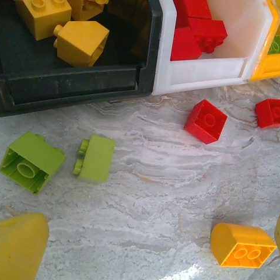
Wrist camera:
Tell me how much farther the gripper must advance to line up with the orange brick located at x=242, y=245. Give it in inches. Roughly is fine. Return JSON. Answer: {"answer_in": 3}
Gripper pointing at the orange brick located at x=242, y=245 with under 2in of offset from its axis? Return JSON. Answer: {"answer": false}
